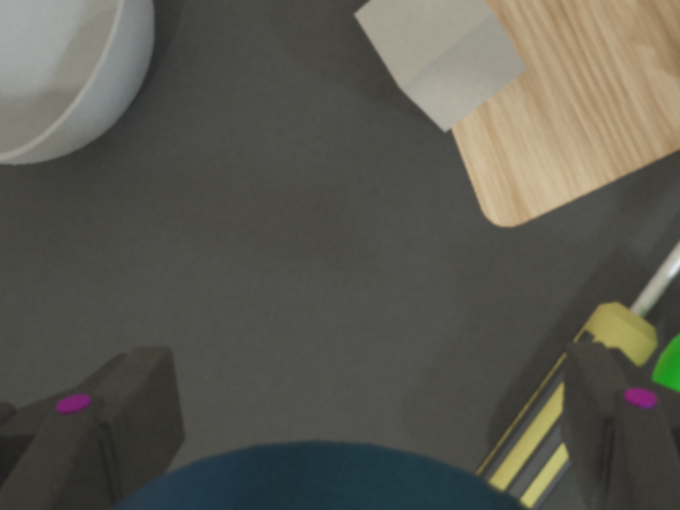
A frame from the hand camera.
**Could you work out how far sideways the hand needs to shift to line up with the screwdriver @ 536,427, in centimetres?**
3.8 centimetres to the right

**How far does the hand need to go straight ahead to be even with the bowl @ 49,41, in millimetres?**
214 millimetres

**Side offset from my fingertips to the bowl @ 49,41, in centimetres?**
16.7 centimetres to the left

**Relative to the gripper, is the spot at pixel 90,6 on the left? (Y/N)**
Y

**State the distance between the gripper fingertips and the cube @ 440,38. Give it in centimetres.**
10.3 centimetres

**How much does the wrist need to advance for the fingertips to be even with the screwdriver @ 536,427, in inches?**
1.1 inches

